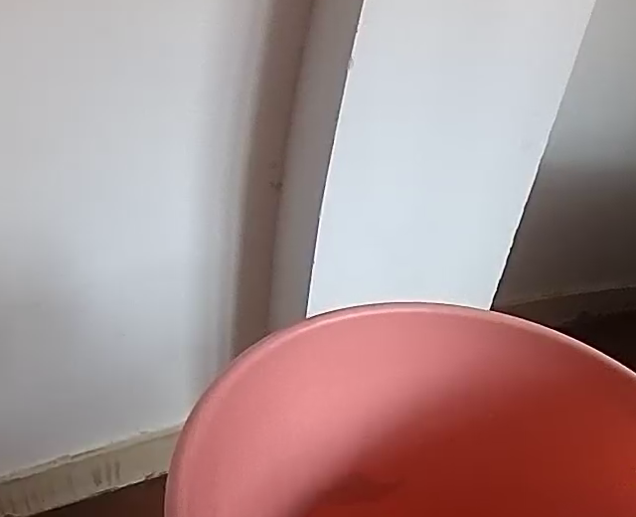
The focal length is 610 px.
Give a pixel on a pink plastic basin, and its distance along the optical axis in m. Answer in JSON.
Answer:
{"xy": [438, 437], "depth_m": 0.305}

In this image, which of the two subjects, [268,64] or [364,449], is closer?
[364,449]

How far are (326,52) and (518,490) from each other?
437 mm

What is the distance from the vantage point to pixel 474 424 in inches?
11.70

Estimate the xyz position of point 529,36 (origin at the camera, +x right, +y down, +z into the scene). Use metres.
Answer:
(0.202, -0.242, 0.589)

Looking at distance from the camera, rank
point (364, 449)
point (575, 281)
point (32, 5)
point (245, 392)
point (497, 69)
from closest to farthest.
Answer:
1. point (245, 392)
2. point (364, 449)
3. point (32, 5)
4. point (497, 69)
5. point (575, 281)

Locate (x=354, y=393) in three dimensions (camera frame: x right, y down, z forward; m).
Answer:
(0.017, 0.063, 0.283)

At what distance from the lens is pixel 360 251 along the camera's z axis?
654mm

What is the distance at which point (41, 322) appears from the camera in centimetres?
64.5

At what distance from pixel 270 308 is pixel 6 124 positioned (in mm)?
393

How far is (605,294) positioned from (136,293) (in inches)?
42.87

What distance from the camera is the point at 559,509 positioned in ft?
0.92

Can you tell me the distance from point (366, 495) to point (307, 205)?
1.184 ft

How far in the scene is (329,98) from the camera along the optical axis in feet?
1.88

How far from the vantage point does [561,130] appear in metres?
1.01

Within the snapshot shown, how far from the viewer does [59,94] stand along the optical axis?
542mm

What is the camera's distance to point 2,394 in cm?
65.6

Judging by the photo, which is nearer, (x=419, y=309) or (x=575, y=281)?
(x=419, y=309)
